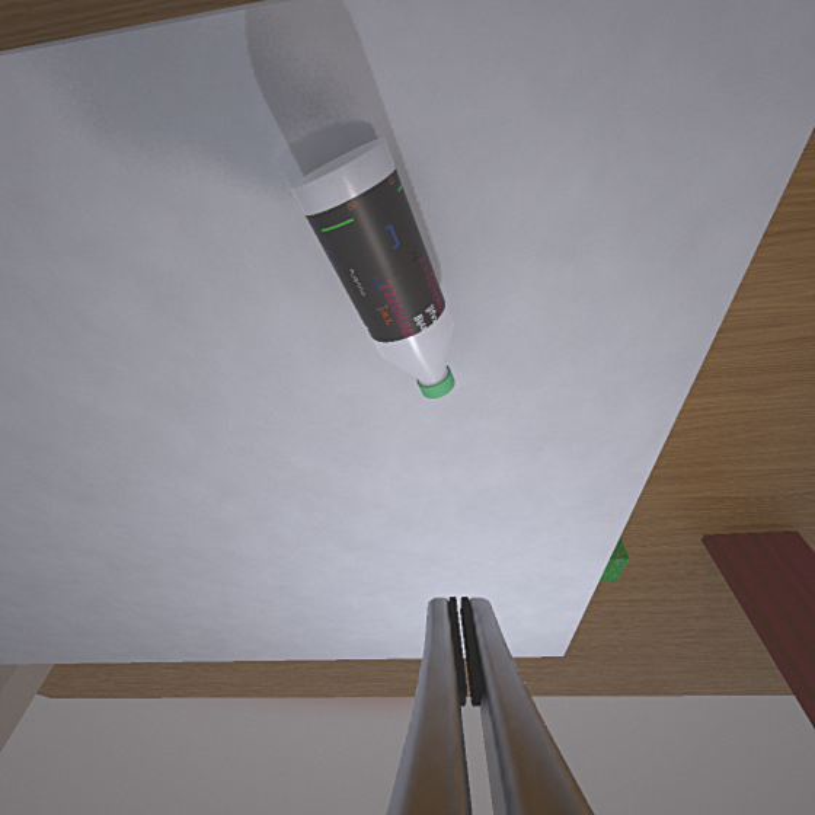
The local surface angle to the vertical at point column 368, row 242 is 81 degrees.
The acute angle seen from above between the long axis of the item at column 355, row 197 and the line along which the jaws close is 69 degrees.
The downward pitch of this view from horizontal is 48 degrees.
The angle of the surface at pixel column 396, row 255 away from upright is 58 degrees.
